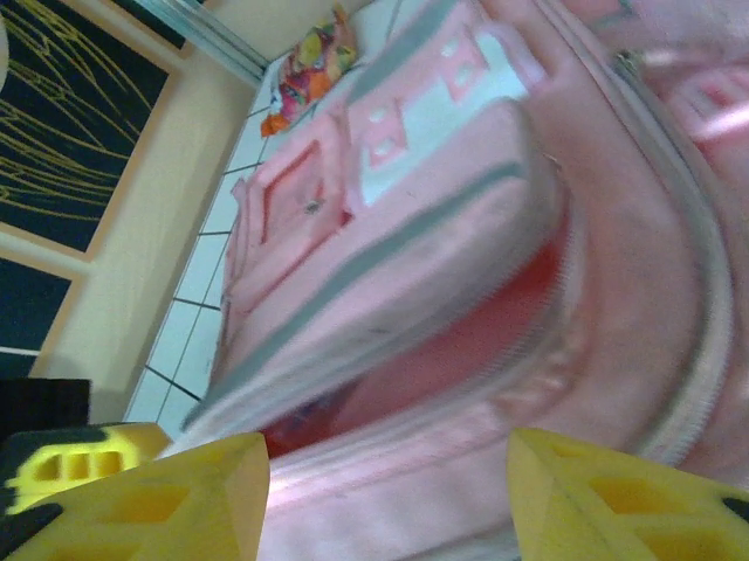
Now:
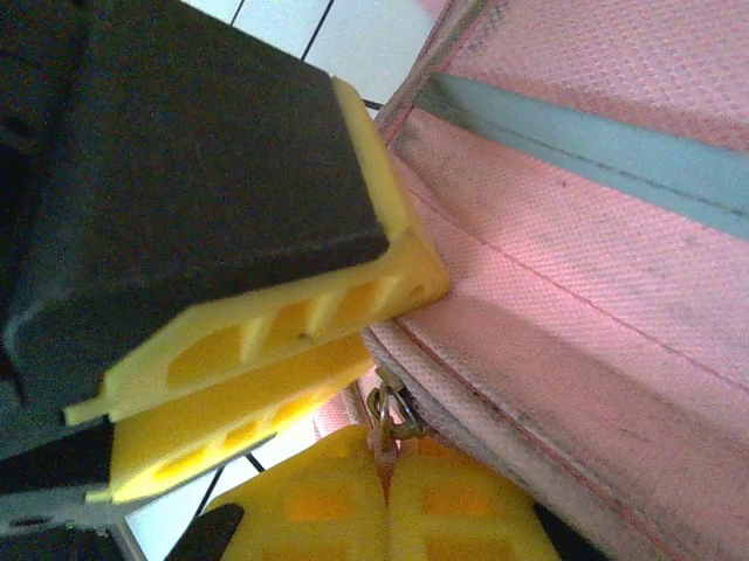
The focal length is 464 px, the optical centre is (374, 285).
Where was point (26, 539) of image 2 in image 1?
out of view
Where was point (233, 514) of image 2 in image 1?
on the gripper
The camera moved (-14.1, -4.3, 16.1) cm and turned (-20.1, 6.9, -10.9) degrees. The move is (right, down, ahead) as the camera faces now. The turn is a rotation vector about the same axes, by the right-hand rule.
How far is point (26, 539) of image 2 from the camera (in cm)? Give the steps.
Match in image 1: out of view, so can't triangulate
Estimated depth: about 28.1 cm
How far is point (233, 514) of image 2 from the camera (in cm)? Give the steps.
Match in image 1: it moves with the camera, so can't triangulate
Estimated depth: about 6.1 cm
